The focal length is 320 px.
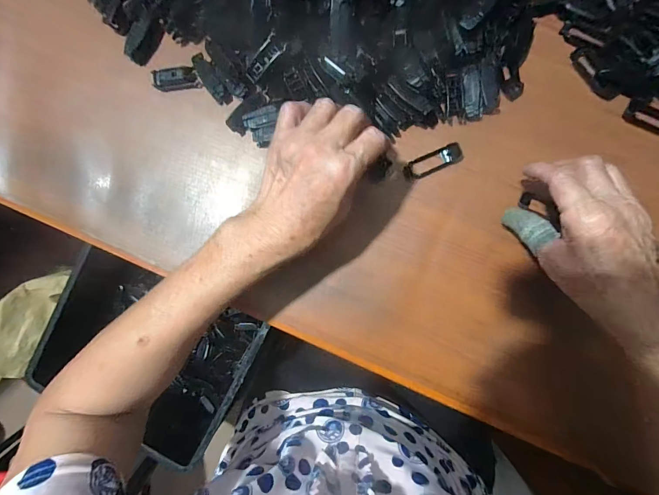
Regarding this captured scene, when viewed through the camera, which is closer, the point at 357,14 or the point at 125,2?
the point at 357,14

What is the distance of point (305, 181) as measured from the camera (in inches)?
8.98

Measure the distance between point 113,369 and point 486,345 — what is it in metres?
0.343

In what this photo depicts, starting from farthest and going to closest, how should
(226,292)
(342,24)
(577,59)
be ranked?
1. (577,59)
2. (342,24)
3. (226,292)

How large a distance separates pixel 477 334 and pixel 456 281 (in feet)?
0.202

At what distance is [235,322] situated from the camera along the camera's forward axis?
777 mm

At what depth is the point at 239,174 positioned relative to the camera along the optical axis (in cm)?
34.6

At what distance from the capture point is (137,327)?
0.800 ft

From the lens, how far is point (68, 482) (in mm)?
196

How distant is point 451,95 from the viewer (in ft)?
1.053

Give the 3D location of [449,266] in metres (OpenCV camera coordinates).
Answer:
(0.126, 0.019, 0.338)

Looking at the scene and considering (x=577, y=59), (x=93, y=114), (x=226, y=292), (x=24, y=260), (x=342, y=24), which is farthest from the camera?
(x=24, y=260)

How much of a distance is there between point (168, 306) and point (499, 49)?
376 millimetres

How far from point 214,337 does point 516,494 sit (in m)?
0.714

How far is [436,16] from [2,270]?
4.687 ft

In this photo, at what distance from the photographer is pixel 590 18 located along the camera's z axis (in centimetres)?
31.3

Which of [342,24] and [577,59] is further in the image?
[577,59]

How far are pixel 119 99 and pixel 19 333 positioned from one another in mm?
826

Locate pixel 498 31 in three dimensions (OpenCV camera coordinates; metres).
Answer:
(0.161, -0.205, 0.307)

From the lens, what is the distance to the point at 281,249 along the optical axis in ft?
0.781

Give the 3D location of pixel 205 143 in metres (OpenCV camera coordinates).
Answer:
(-0.137, -0.114, 0.353)

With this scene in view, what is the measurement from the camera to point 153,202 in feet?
1.177

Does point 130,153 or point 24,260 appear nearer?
point 130,153
